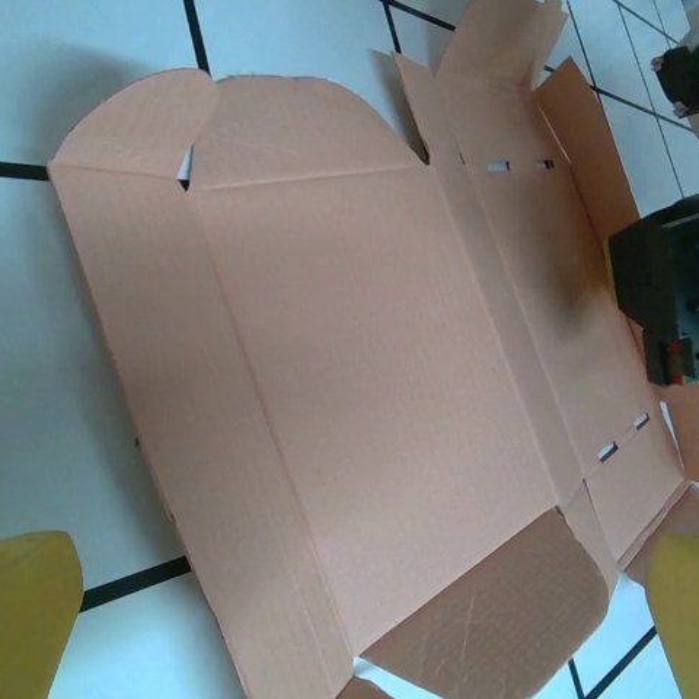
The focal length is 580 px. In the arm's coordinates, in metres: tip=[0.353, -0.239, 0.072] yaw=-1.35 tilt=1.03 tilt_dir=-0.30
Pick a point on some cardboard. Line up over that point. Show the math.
Cardboard: at (408, 444)
Where the gripper would land: (196, 567)
Gap right in the image ≈ 0.070 m
Gap up in the image ≈ 0.040 m
Image right, in the arm's axes = (cos(yaw), sin(yaw)) = (cos(-1.35), sin(-1.35)) = (0.219, -0.976)
Image up, in the arm's axes = (-sin(yaw), cos(yaw)) = (0.976, 0.219)
Move = gap right × image right + gap up × image up = 0.070 × (0.219, -0.976) + 0.040 × (0.976, 0.219) = (0.054, -0.060) m
New position = tip + move = (0.353, -0.239) + (0.054, -0.060) = (0.407, -0.299) m
Length of the move = √(0.054² + (-0.060)²) = 0.081 m
Lined up before the move (within 0.02 m)? 0.081 ≥ 0.02, so no
